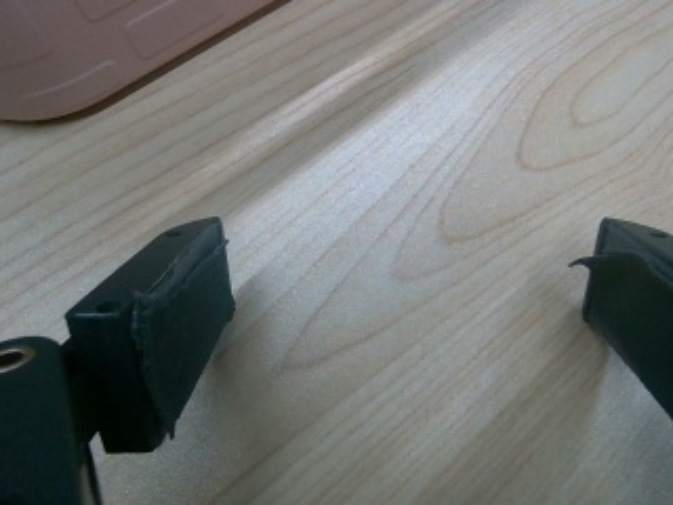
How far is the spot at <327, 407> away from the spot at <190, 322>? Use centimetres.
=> about 3.4 centimetres
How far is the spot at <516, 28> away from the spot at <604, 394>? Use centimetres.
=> about 10.8 centimetres
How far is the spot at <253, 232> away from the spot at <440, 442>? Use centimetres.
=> about 6.3 centimetres
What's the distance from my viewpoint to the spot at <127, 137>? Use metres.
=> about 0.126 metres
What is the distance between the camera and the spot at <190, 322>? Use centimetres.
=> about 7.6 centimetres
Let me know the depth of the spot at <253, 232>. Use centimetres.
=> about 11.1 centimetres
